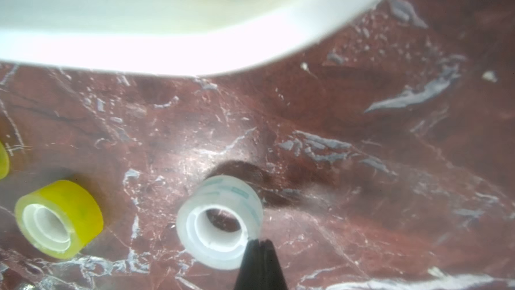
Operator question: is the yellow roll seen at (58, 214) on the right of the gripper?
no

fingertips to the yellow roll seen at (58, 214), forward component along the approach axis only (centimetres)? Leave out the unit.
2.6

